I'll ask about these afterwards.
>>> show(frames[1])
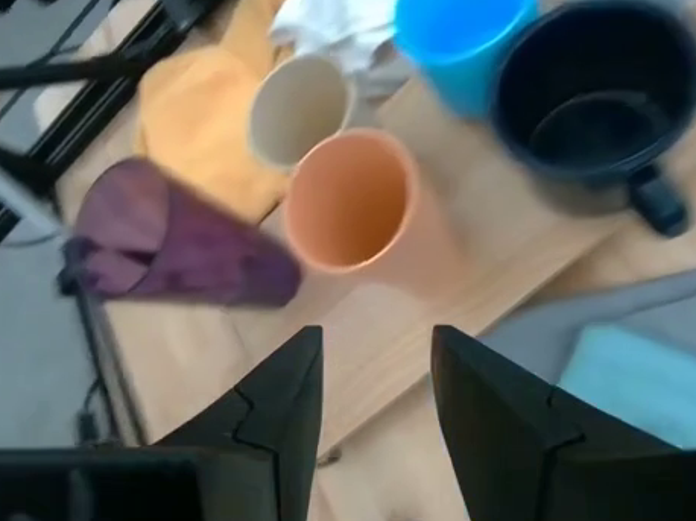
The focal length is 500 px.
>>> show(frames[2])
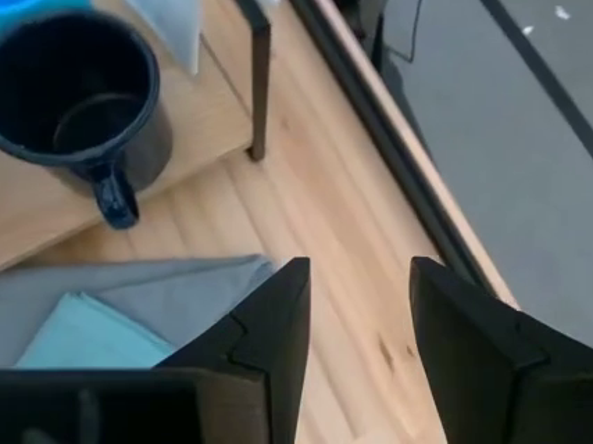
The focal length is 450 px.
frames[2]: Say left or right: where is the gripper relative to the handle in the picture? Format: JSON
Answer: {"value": "right"}
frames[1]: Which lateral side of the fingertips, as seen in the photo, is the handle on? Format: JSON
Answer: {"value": "right"}
